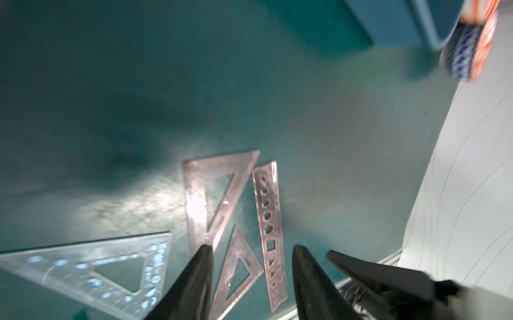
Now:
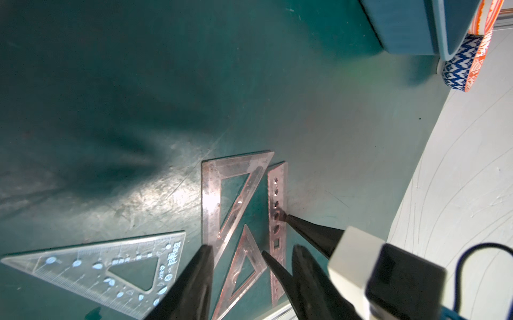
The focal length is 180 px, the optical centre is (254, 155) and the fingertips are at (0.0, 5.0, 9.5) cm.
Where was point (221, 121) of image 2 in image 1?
[201, 121]
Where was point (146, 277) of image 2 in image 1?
[132, 278]
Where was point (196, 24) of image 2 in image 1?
[166, 26]
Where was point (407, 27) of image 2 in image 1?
[389, 17]
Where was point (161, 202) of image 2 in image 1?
[143, 202]
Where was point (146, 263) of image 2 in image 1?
[131, 263]
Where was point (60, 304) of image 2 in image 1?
[46, 304]
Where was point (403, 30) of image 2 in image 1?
[387, 21]
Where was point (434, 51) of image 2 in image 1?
[421, 40]
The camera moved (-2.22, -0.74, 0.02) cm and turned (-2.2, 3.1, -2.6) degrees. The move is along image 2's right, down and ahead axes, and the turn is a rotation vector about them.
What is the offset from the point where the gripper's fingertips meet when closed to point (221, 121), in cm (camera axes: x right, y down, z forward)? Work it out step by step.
Match in image 1: (201, 121)
Lens distortion: small
Without the rotation = (201, 121) rotated by (2.2, -3.1, 2.6) degrees = (192, 110)
Parallax in x = 192 − 221 = -29 px
Pixels from centre = 192 − 254 = -62 px
Depth = (focal length × move right − pixels from centre × move ahead) / parallax = (180 × (-2.22) − (-62) × 0.02) / (-29) = (-399.6 − (-1.24)) / (-29) = -398.36 / (-29) = 13.7 cm
Right of the camera ≈ -2.5 cm
Down from the camera ≈ -2.4 cm
Offset = (right, down, depth) − fingertips = (-2.5, -2.4, 13.7) − (0.0, 5.0, 9.5) = (-2.5, -7.4, 4.2) cm
Would closing now pinch that exact spot? no
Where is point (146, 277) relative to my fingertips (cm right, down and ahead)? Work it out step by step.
Match in image 1: (132, 278)
Lens distortion: small
Without the rotation = (132, 278) rotated by (2.2, -3.1, 2.6) degrees = (115, 267)
Parallax in x = 115 − 146 = -31 px
Pixels from centre = 115 − 254 = -139 px
Depth = (focal length × move right − pixels from centre × move ahead) / parallax = (180 × (-2.22) − (-139) × 0.02) / (-31) = (-399.6 − (-2.78)) / (-31) = -396.82 / (-31) = 12.8 cm
Right of the camera ≈ -7.7 cm
Down from the camera ≈ 8.2 cm
Offset = (right, down, depth) − fingertips = (-7.7, 8.2, 12.8) − (0.0, 5.0, 9.5) = (-7.7, 3.2, 3.3) cm
Would closing now pinch that exact spot? no
